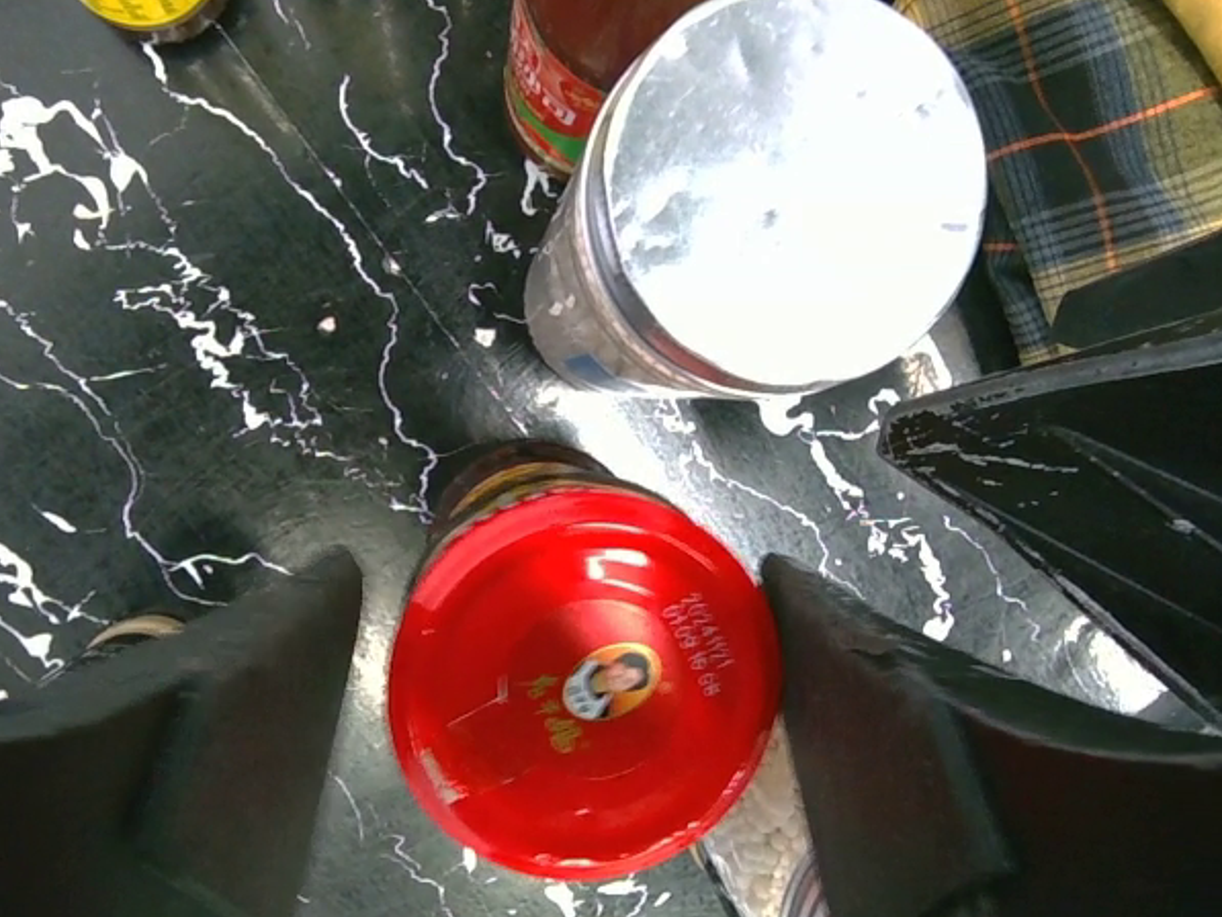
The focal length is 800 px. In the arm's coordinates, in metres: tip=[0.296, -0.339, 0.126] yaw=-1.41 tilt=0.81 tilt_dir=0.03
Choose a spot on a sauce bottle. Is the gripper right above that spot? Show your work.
Sauce bottle: pixel (584, 21)
Going straight down, the gripper lands at: (565, 571)
Error right in the picture: about 0.003 m
Error up in the picture: about 0.105 m
Picture right, in the arm's axes = (cos(yaw), sin(yaw)) = (cos(-1.41), sin(-1.41)) = (0.160, -0.987)
Picture up, in the arm's axes = (-sin(yaw), cos(yaw)) = (0.987, 0.160)
Move = error right * picture right + error up * picture up = 0.003 * (0.160, -0.987) + 0.105 * (0.987, 0.160) = (0.104, 0.014) m
Goal = tip + move = (0.296, -0.339) + (0.104, 0.014) = (0.400, -0.325) m
Length of the move = sqrt(0.104^2 + 0.014^2) = 0.105 m
Lined up (within 0.02 m)? 0.105 >= 0.02, so no
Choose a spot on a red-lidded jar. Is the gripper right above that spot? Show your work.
Red-lidded jar: pixel (588, 674)
Going straight down, the gripper lands at: (565, 571)
Error right in the picture: about 0.000 m
Error up in the picture: about -0.011 m
Picture right, in the arm's axes = (cos(yaw), sin(yaw)) = (cos(-1.41), sin(-1.41)) = (0.160, -0.987)
Picture up, in the arm's axes = (-sin(yaw), cos(yaw)) = (0.987, 0.160)
Move = error right * picture right + error up * picture up = 0.000 * (0.160, -0.987) + (-0.011) * (0.987, 0.160) = (-0.011, -0.002) m
Goal = tip + move = (0.296, -0.339) + (-0.011, -0.002) = (0.285, -0.341) m
Length of the move = sqrt((-0.011)^2 + (-0.002)^2) = 0.011 m
Lined up (within 0.02 m)? 0.011 < 0.02, so yes
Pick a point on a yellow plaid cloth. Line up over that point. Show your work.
Yellow plaid cloth: pixel (1098, 101)
Going straight down, the gripper lands at: (565, 571)
Error right in the picture: about 0.175 m
Error up in the picture: about 0.130 m
Picture right, in the arm's axes = (cos(yaw), sin(yaw)) = (cos(-1.41), sin(-1.41)) = (0.160, -0.987)
Picture up, in the arm's axes = (-sin(yaw), cos(yaw)) = (0.987, 0.160)
Move = error right * picture right + error up * picture up = 0.175 * (0.160, -0.987) + 0.130 * (0.987, 0.160) = (0.156, -0.152) m
Goal = tip + move = (0.296, -0.339) + (0.156, -0.152) = (0.452, -0.491) m
Length of the move = sqrt(0.156^2 + (-0.152)^2) = 0.218 m
Lined up to begin with (within 0.02 m)? 0.218 >= 0.02, so no
